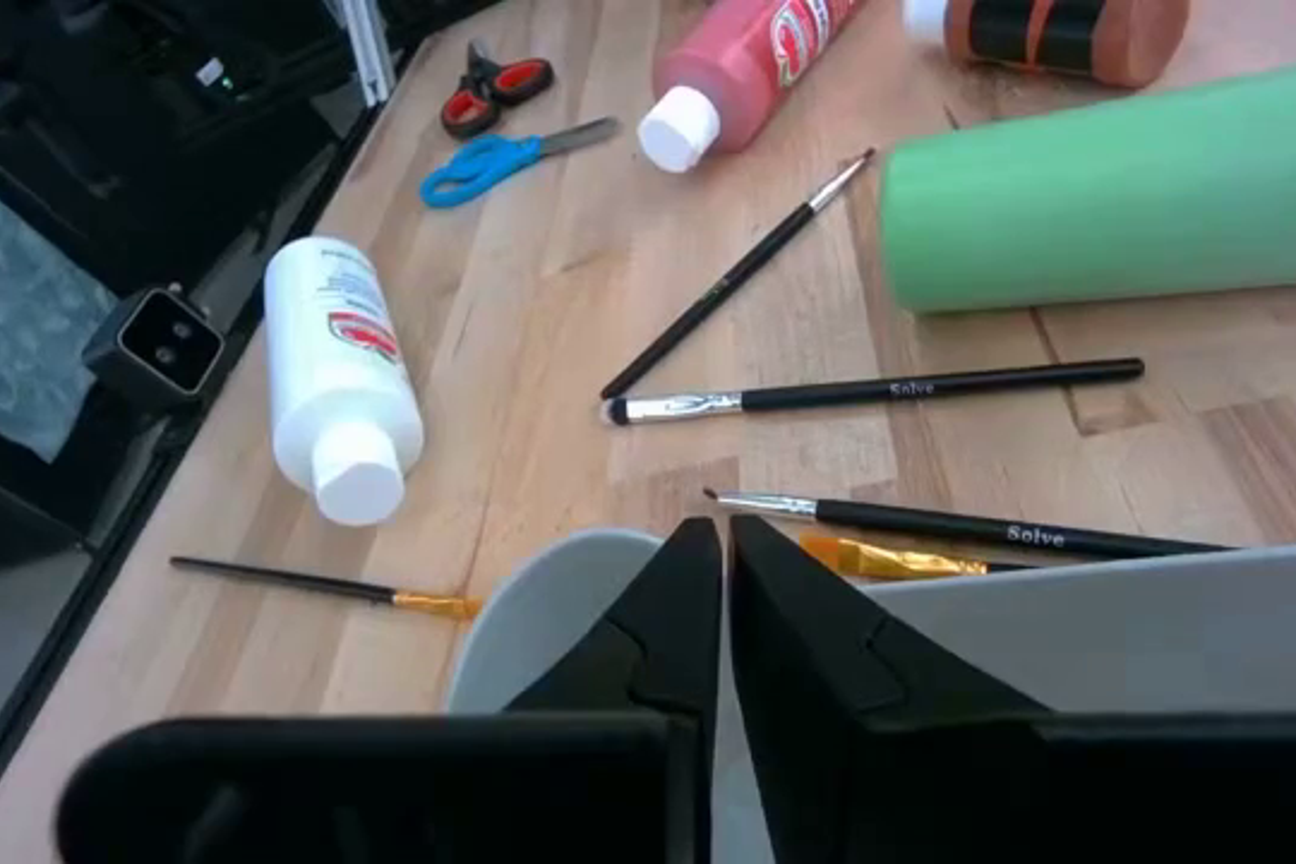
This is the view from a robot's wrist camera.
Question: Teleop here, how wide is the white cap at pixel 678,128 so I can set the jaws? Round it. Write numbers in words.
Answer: three centimetres

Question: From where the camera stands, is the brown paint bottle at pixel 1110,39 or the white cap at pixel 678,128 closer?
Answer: the brown paint bottle

